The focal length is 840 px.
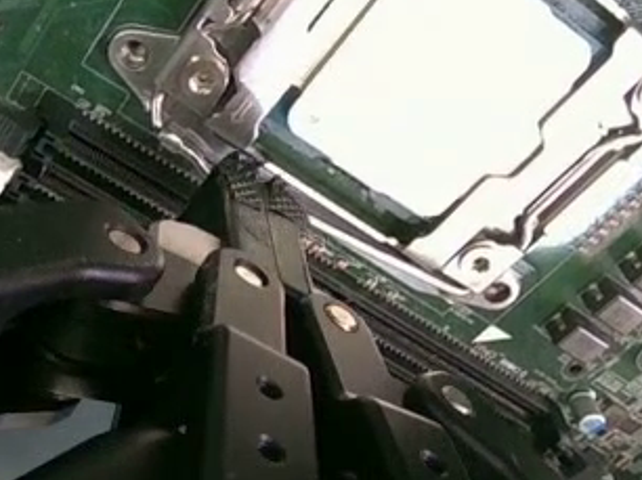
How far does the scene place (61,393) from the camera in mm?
105

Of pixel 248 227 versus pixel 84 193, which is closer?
pixel 248 227

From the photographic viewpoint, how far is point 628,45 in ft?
0.503

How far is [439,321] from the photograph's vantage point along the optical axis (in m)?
0.194

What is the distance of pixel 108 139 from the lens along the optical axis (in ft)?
0.521

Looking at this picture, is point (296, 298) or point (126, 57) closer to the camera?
point (296, 298)

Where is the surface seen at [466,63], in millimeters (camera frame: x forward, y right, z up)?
(152, 25, 31)

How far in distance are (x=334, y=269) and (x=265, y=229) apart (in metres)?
0.047

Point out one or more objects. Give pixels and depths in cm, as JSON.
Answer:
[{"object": "cpu cover", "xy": [504, 256], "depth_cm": 17.9}]

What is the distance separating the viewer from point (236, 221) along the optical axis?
5.30 inches

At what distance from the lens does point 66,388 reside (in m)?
0.105

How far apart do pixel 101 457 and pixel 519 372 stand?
0.471ft

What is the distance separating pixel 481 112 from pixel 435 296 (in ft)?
0.156

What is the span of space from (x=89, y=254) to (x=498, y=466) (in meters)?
0.058

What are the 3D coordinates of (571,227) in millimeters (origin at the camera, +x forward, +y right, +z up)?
(183, 51, 2)

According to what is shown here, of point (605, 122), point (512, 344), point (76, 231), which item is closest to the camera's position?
point (76, 231)

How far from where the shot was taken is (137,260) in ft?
0.350

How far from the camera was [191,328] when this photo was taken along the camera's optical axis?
0.355 feet
